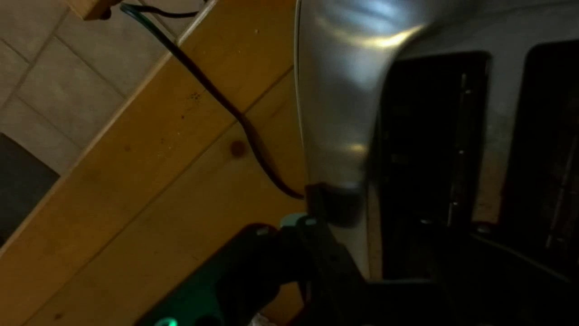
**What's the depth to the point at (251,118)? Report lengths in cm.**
I'd estimate 30.4 centimeters.

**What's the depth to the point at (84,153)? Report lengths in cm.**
I'd estimate 33.3 centimeters.

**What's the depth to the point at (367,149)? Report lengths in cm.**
I'd estimate 14.9 centimeters.

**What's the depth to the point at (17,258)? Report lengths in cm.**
I'd estimate 40.2 centimeters.

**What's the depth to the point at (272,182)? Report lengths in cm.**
I'd estimate 33.4 centimeters.

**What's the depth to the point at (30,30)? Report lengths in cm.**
I'd estimate 105.8 centimeters.

